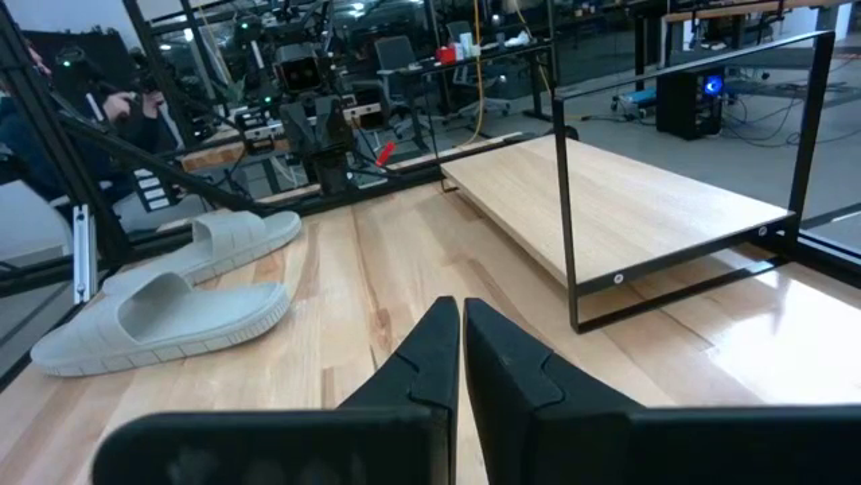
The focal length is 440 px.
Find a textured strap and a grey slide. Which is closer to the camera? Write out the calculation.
Textured strap: pixel (232, 229), depth ≈ 58.5 cm
Grey slide: pixel (163, 324), depth ≈ 43.6 cm
Comparison: 43.6 < 58.5
Closer: grey slide
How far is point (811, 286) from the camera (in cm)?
33.6
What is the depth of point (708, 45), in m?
3.349
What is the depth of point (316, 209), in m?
0.731
